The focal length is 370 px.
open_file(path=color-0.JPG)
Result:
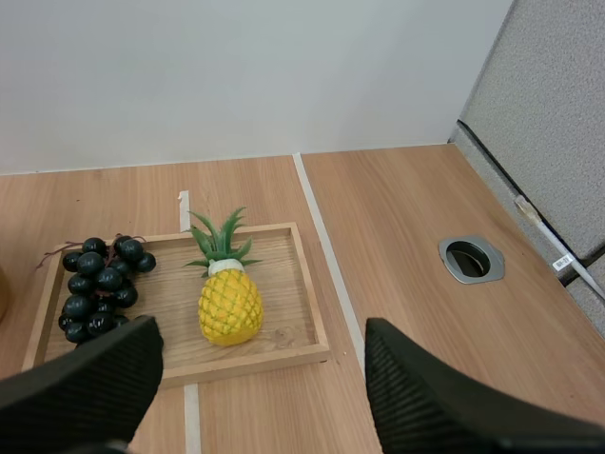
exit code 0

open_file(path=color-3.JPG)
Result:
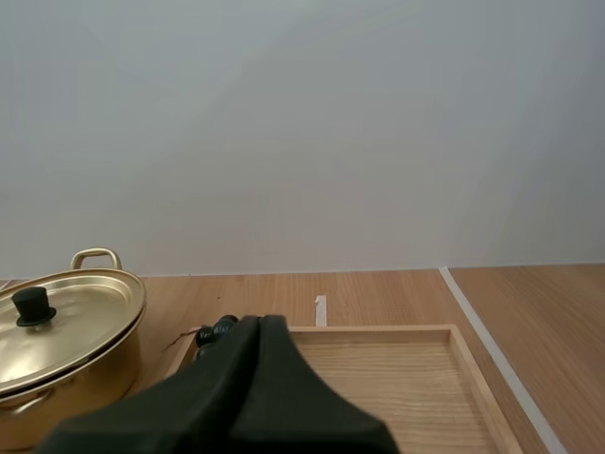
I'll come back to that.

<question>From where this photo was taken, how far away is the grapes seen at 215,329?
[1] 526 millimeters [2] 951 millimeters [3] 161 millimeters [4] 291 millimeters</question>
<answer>4</answer>
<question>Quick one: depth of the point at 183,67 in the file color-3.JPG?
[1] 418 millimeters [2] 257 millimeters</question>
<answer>1</answer>
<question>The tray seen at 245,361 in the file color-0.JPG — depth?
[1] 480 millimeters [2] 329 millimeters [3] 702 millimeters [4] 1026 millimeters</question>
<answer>2</answer>
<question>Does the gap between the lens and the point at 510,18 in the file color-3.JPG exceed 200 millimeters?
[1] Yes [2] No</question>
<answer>1</answer>
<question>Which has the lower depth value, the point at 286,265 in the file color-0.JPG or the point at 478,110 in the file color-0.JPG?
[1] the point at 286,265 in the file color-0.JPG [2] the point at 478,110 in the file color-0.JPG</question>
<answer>1</answer>
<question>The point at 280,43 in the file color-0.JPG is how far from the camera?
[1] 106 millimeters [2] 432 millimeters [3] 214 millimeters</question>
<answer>2</answer>
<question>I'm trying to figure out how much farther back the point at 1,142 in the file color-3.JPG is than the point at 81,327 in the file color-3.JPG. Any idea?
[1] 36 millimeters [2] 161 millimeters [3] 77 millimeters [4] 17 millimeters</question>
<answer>2</answer>
